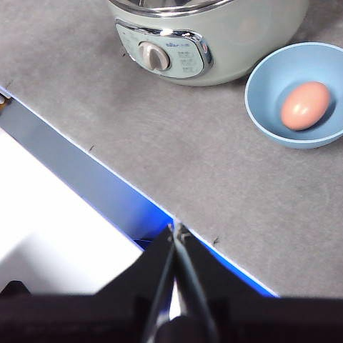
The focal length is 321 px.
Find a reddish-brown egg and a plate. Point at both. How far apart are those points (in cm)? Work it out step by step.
Reddish-brown egg: at (306, 105), depth ≈ 34.2 cm
Plate: at (263, 79), depth ≈ 36.5 cm
Offset across the image ≈ 5.1 cm
Depth offset = 36.5 − 34.2 = 2.3 cm
Straight-line distance = √(offset across the image² + depth offset²) = √(5.1² + 2.3²) = 5.6 cm
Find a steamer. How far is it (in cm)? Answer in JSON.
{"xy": [228, 36], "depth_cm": 33.1}
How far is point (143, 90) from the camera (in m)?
0.46
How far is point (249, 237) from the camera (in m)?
0.35
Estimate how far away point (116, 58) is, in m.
0.50
